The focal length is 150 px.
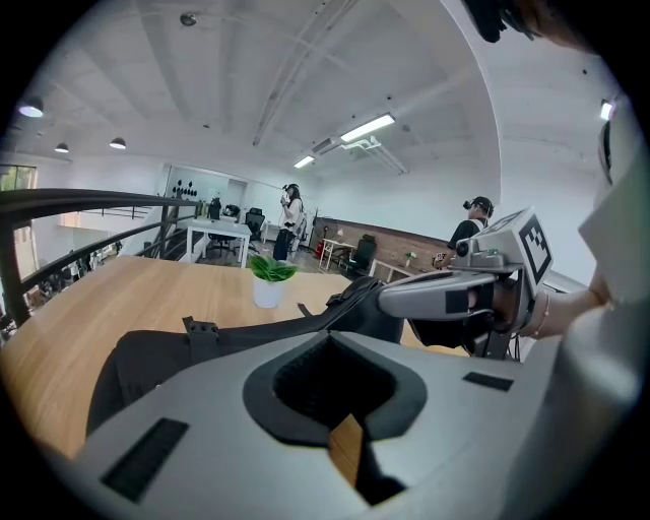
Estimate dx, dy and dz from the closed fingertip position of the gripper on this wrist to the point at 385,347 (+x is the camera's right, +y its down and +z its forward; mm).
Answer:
(26, -2, -34)

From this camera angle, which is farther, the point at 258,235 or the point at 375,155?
the point at 258,235

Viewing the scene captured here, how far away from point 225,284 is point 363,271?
3375mm

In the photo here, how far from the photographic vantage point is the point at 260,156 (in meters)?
4.669

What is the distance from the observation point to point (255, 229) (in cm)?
337.0

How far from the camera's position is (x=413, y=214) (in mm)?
2829

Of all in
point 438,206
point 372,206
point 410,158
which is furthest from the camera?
point 372,206

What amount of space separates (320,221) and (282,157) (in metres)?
2.820

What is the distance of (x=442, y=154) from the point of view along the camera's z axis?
2.233m

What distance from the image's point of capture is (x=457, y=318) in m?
0.094

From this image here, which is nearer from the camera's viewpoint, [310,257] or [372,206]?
[372,206]

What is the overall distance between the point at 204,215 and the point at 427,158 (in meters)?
4.651

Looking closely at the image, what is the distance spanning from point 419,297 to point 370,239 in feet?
12.291

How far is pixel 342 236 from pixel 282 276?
4.276 m

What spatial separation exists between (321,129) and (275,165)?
2529 mm

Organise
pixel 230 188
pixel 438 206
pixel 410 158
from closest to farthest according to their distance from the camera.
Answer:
pixel 438 206, pixel 410 158, pixel 230 188

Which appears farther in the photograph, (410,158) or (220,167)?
(220,167)

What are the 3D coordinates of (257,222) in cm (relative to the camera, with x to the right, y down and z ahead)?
(-158.4, -81.5, 335.4)

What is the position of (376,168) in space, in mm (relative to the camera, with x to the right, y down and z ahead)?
(1343, -2373, 3595)

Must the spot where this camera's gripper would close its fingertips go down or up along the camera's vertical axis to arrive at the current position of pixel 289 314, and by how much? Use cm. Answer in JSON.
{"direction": "down", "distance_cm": 11.5}

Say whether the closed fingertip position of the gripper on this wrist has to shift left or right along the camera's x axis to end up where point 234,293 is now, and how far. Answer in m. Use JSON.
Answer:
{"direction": "left", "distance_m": 0.306}

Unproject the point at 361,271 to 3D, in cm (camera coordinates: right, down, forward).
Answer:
(86.5, 33.9, 364.3)

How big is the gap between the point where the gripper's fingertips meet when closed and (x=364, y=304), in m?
0.136

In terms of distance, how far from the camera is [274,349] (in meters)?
0.076

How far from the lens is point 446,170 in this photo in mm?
2224

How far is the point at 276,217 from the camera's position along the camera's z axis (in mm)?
5528

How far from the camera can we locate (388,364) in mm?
63
